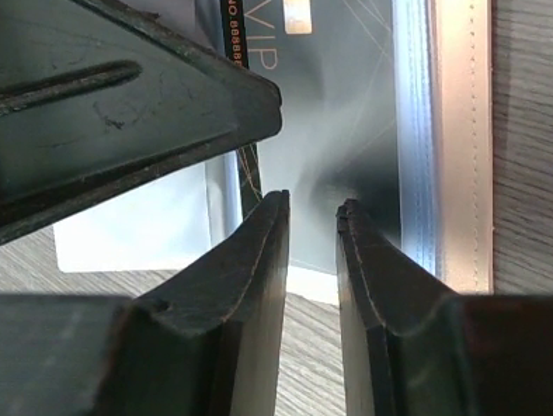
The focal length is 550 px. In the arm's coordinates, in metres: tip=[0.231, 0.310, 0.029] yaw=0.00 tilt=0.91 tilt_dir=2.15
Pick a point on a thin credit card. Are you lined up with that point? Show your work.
Thin credit card: at (313, 31)
Where the gripper would land if it went straight down: (320, 206)
Error right in the image ≈ 0.000 m
Error up in the image ≈ 0.047 m
Image right, in the arm's axes = (cos(yaw), sin(yaw)) = (cos(0.00), sin(0.00)) = (1.000, 0.000)
Image up, in the arm's axes = (-sin(yaw), cos(yaw)) = (0.000, 1.000)
Move = error right × image right + error up × image up = 0.000 × (1.000, 0.000) + 0.047 × (0.000, 1.000) = (0.000, 0.047) m
New position = tip + move = (0.231, 0.310) + (0.000, 0.047) = (0.231, 0.357) m
Distance to move = √(0.000² + 0.047²) = 0.047 m
Lined up (within 0.02 m)? 0.047 ≥ 0.02, so no
